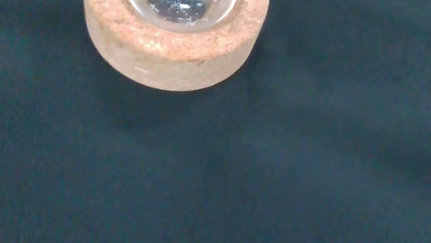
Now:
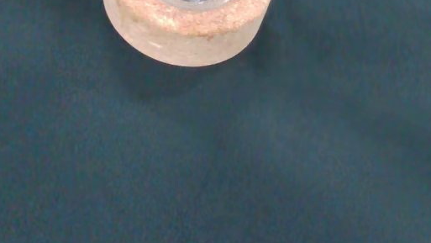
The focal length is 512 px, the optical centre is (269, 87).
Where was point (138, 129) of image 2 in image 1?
[124, 160]
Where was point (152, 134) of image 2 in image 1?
[140, 166]
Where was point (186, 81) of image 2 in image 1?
[176, 106]
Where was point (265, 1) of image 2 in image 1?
[258, 21]
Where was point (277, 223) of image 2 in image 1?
out of view
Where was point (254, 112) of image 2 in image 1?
[248, 137]
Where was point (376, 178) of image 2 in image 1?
[379, 206]
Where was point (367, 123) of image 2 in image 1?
[368, 146]
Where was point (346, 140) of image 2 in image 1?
[346, 165]
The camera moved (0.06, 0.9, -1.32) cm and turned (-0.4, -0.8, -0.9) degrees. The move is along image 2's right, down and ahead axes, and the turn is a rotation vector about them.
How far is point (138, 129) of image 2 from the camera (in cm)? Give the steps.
In image 1: (124, 160)
Lens distortion: small
Corrected for the turn = (124, 160) rotated by (0.4, 0.8, 0.9) degrees = (131, 154)
Disparity in y = 154 - 129 = 25 px
Pixels from centre = 154 - 87 = 67 px
Depth = (focal length * move down - pixels from centre * move ahead) / disparity = (512 * 0.9 - 67 * (-1.32)) / 25 = (460.8 - (-88.44)) / 25 = 549.24 / 25 = 22.0 cm
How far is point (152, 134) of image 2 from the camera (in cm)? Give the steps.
In image 1: (140, 166)
Lens distortion: small
Corrected for the turn = (140, 166) rotated by (0.4, 0.8, 0.9) degrees = (147, 160)
Disparity in y = 160 - 134 = 26 px
Pixels from centre = 160 - 87 = 73 px
Depth = (focal length * move down - pixels from centre * move ahead) / disparity = (512 * 0.9 - 73 * (-1.32)) / 26 = (460.8 - (-96.36)) / 26 = 557.16 / 26 = 21.4 cm
